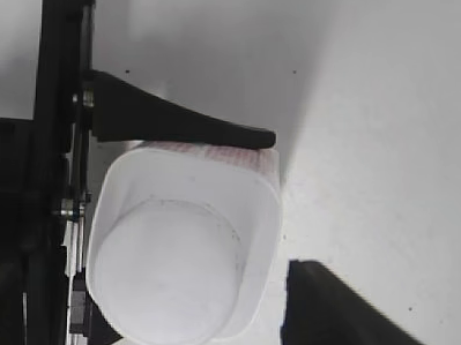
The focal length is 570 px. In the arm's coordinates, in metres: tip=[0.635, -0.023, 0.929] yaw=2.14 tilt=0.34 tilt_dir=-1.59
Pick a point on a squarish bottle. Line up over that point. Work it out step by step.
Squarish bottle: at (245, 190)
Where the gripper would land: (181, 261)
Error right in the picture ~ 0.013 m
Error up in the picture ~ 0.012 m
Picture right, in the arm's axes = (cos(yaw), sin(yaw)) = (cos(2.14), sin(2.14)) = (-0.539, 0.842)
Picture up, in the arm's axes = (-sin(yaw), cos(yaw)) = (-0.842, -0.539)
Move = error right * picture right + error up * picture up = 0.013 * (-0.539, 0.842) + 0.012 * (-0.842, -0.539) = (-0.017, 0.004) m
New position = tip + move = (0.635, -0.023) + (-0.017, 0.004) = (0.618, -0.019) m
Distance to move = sqrt((-0.017)**2 + 0.004**2) = 0.017 m
Lined up before the move (within 0.02 m)? 0.017 < 0.02, so yes
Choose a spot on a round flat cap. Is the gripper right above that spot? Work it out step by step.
Round flat cap: at (170, 260)
Where the gripper would land: (181, 261)
Error right in the picture ~ -0.003 m
Error up in the picture ~ 0.001 m
Picture right, in the arm's axes = (cos(yaw), sin(yaw)) = (cos(2.14), sin(2.14)) = (-0.539, 0.842)
Picture up, in the arm's axes = (-sin(yaw), cos(yaw)) = (-0.842, -0.539)
Move = error right * picture right + error up * picture up = -0.003 * (-0.539, 0.842) + 0.001 * (-0.842, -0.539) = (0.001, -0.003) m
New position = tip + move = (0.635, -0.023) + (0.001, -0.003) = (0.636, -0.026) m
Distance to move = sqrt(0.001**2 + (-0.003)**2) = 0.003 m
Lined up (within 0.02 m)? 0.003 < 0.02, so yes
